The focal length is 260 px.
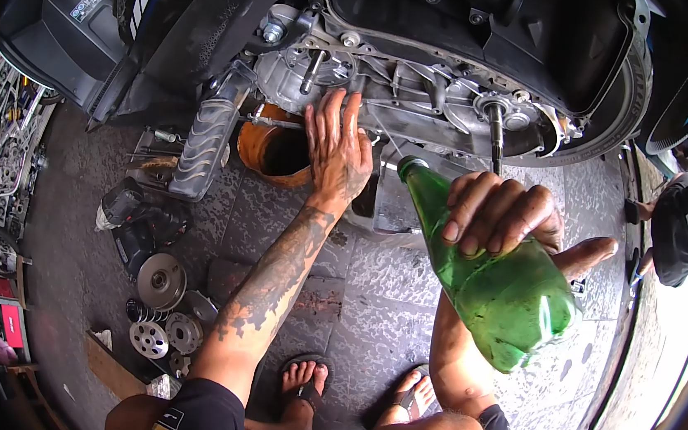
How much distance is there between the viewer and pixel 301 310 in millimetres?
483

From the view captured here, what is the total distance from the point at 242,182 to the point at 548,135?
0.627m

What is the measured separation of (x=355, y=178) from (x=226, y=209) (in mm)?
376

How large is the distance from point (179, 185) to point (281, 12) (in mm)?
184

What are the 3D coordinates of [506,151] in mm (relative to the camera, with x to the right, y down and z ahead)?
(258, -98, 333)

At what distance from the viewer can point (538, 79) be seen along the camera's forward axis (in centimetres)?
16.9

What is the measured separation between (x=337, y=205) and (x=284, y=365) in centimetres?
39.9

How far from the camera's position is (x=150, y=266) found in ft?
1.515

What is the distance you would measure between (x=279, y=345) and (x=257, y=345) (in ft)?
0.953

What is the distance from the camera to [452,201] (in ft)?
0.519

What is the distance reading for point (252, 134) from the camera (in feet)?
1.755

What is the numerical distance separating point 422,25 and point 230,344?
36.8 centimetres

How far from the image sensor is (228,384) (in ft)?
0.596

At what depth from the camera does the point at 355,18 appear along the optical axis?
0.183 m

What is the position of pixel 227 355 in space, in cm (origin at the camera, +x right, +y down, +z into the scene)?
(-11.8, 14.4, 21.1)

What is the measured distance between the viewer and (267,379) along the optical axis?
469mm

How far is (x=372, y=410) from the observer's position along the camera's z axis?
1.500ft

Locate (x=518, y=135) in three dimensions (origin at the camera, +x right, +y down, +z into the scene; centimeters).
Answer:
(26.9, -11.9, 31.0)
